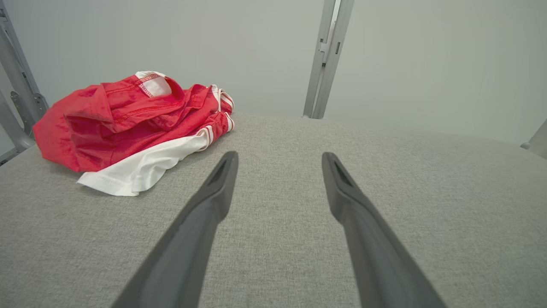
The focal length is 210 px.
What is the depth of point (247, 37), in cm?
64.3
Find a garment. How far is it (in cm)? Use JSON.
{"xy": [128, 124], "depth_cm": 24.1}
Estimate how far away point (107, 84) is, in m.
0.25
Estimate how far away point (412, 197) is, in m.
0.27
